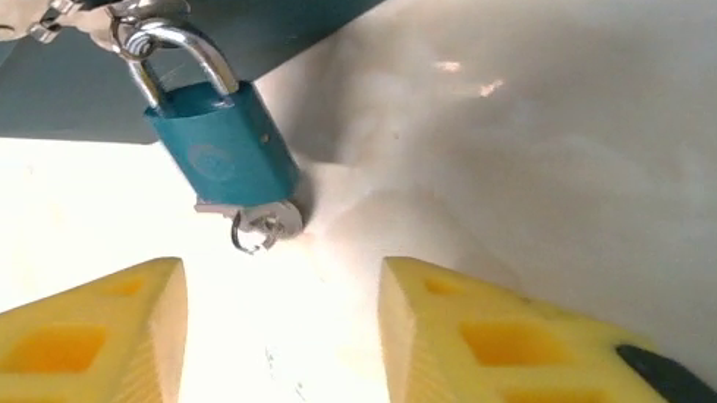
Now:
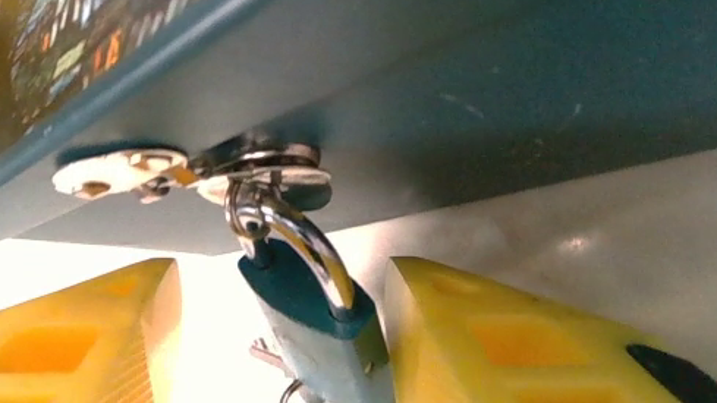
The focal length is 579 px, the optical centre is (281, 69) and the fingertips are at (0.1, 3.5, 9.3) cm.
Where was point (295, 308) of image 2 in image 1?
[194, 116]
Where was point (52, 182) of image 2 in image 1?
out of view
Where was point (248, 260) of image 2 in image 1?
[153, 110]
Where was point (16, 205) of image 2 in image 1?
out of view
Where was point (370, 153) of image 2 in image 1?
out of view
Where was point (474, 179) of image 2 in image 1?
[314, 0]
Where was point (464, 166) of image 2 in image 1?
out of view
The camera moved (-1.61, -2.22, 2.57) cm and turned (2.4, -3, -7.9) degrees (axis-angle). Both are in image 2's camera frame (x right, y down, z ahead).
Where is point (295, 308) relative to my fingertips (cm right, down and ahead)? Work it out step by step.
Match in image 1: (194, 116)
Lens distortion: small
Corrected for the turn = (194, 116) rotated by (-2.4, 3, 7.9) degrees = (217, 130)
Disparity in y = 130 - 308 = -178 px
Pixels from centre = 130 - 69 = 61 px
Depth = (focal length · move down - pixels from centre · move ahead) / disparity = (579 · (-2.22) - 61 · 2.57) / (-178) = (-1285.38 - 156.77) / (-178) = -1442.15 / (-178) = 8.1 cm
Right of the camera = (x - centre x) · depth / focal length = (295 - 281) · 8.1 / 579 = 0.2 cm
Down from the camera = (y - centre y) · depth / focal length = (308 - 69) · 8.1 / 579 = 3.3 cm
From the fingertips = (right, down, depth) - fingertips = (0.2, 3.3, 8.1) - (0.1, 3.5, 9.3) = (0.1, -0.2, -1.2) cm
If I closed now, would that point be between the fingertips? yes
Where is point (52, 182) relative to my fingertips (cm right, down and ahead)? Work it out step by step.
Match in image 1: out of view, so can't triangulate
Depth ≈ 7.7 cm
Right of the camera = (x - centre x) · depth / focal length = (52 - 281) · 7.7 / 579 = -3.0 cm
Down from the camera = (y - centre y) · depth / focal length = (182 - 69) · 7.7 / 579 = 1.5 cm
From the fingertips = (right, down, depth) - fingertips = (-3.0, 1.5, 7.7) - (0.1, 3.5, 9.3) = (-3.1, -2.0, -1.6) cm
If I closed now, would that point be between the fingertips? no
